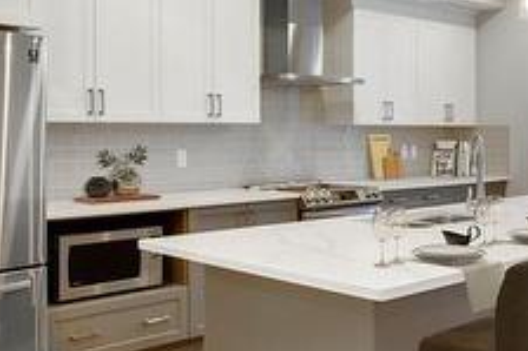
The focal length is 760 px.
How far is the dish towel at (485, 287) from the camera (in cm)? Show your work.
Opposite edges: (485, 261), (485, 312)
Physical size: about 15.6 cm
Size in the image = 312 - 261 = 51 px
Depth = focal length * physical size / size in the image = 760 * 15.6 / 51 = 232.5 cm
